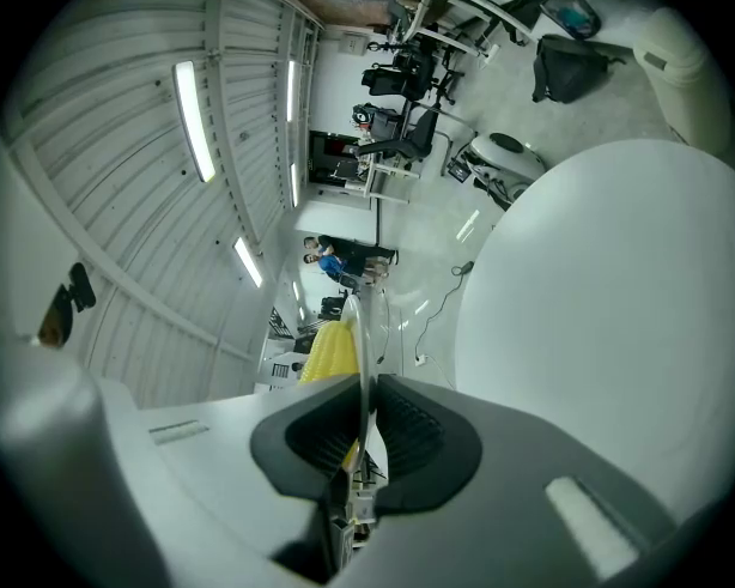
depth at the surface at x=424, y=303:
1.81 metres.
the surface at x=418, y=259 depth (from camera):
2.08 metres.
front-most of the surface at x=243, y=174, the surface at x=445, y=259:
The surface at x=445, y=259.
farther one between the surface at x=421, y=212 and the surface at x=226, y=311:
The surface at x=226, y=311.
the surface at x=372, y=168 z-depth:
2.09 metres.
